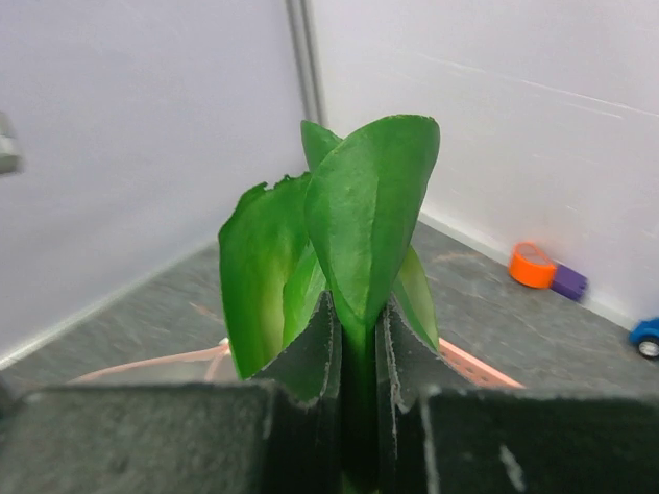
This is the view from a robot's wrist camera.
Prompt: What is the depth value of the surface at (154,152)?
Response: The depth is 67.4cm.

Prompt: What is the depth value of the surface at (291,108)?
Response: The depth is 79.1cm.

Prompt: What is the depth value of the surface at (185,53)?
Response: The depth is 63.9cm.

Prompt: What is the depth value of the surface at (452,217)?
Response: The depth is 67.4cm.

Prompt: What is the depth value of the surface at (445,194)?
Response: The depth is 66.6cm.

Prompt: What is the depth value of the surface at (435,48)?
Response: The depth is 55.1cm.

